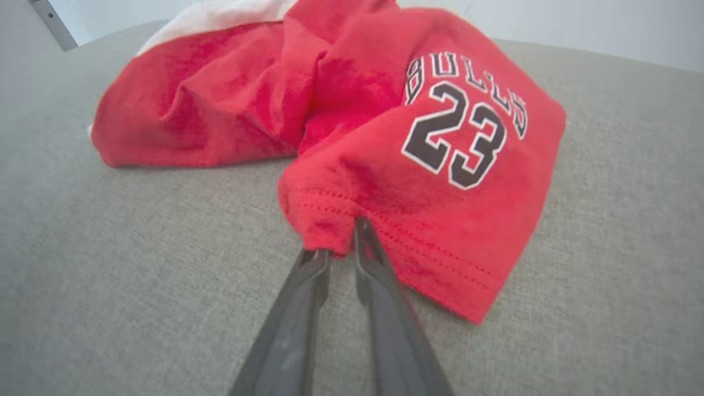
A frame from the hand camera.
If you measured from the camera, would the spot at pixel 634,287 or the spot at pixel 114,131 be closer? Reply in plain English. Closer: the spot at pixel 634,287
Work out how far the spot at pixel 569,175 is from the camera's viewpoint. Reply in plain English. It's 12.5 centimetres away.
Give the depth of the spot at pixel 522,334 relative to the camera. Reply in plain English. Approximately 9.0 centimetres.
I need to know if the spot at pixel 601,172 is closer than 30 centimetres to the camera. yes
